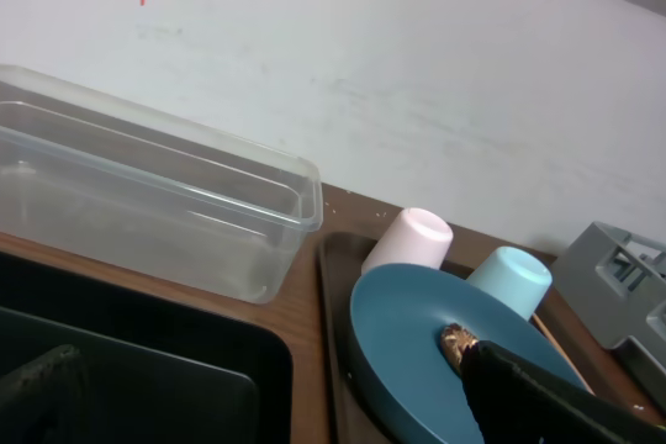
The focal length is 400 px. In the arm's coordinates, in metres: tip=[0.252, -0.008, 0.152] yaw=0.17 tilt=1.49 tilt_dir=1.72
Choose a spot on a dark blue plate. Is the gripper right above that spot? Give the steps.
Dark blue plate: at (411, 297)
Spot straight below the gripper: below the picture
Offset right in the picture ~ 0.184 m
Offset up in the picture ~ 0.230 m
Picture right, in the arm's axes = (cos(yaw), sin(yaw)) = (cos(0.17), sin(0.17)) = (0.986, 0.169)
Picture up, in the arm's axes = (-sin(yaw), cos(yaw)) = (-0.169, 0.986)
Move = offset right * picture right + offset up * picture up = 0.184 * (0.986, 0.169) + 0.230 * (-0.169, 0.986) = (0.143, 0.258) m
Goal = tip + move = (0.252, -0.008) + (0.143, 0.258) = (0.395, 0.250) m
Distance to move = sqrt(0.143**2 + 0.258**2) = 0.295 m
Lined up (within 0.02 m)? 0.295 >= 0.02, so no
